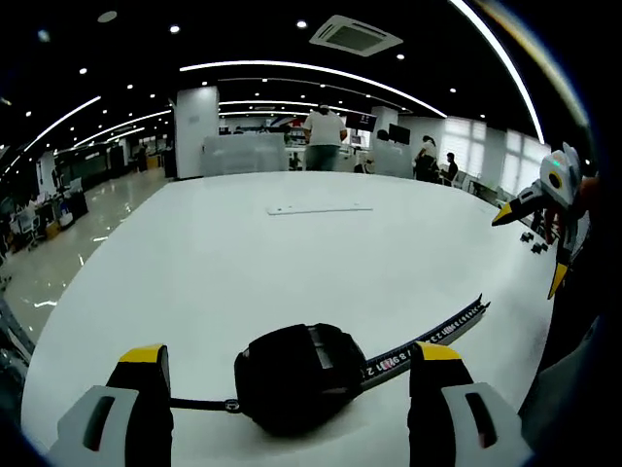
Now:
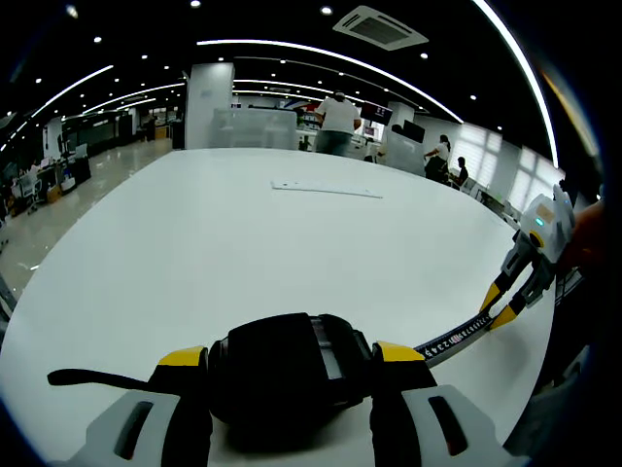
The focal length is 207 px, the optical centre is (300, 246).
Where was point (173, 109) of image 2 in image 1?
[162, 137]
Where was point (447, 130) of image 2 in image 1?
[432, 127]
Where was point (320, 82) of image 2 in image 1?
[303, 96]
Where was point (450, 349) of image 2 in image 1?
[444, 339]
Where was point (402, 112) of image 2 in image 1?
[386, 116]
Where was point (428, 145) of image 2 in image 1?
[414, 145]
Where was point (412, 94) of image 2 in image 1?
[394, 97]
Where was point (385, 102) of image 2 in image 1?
[368, 108]
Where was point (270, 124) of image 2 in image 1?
[259, 145]
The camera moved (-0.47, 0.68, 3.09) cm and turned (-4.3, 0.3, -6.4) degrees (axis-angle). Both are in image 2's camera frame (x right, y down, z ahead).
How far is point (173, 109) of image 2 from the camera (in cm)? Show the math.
In image 1: (162, 137)
Lens distortion: too large to triangulate
Depth ≈ 404.0 cm
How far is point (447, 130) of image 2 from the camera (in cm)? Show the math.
In image 1: (432, 127)
Lens distortion: too large to triangulate
Depth ≈ 442.8 cm
